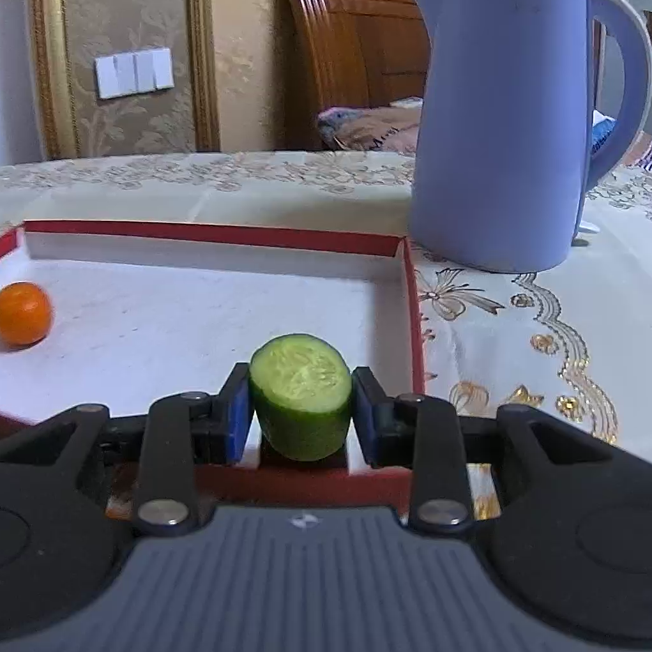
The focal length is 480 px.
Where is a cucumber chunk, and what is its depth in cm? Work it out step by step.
Location: (302, 398)
Opposite edges: (253, 398), (350, 398)
Apparent size = 350 - 253 = 97 px
True size ≈ 2.6 cm
Depth = focal length · true size / apparent size = 480 · 2.6 / 97 = 12.9 cm
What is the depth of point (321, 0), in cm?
112.7
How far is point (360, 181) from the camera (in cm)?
52.2
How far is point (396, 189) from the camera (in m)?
0.499
